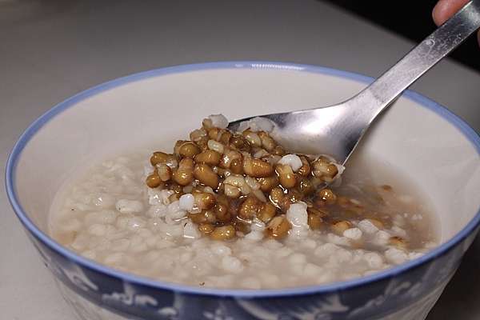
**Question:** How long is the porridge at (238, 215), as best you can tell?
[a] 9.8 cm [b] 6.3 cm
**Answer:** [a]

**Question:** Distance of the cooked bean at (257, 168) from the lens?
[a] 239.2 cm [b] 58.3 cm [c] 28.8 cm [d] 118.1 cm
**Answer:** [c]

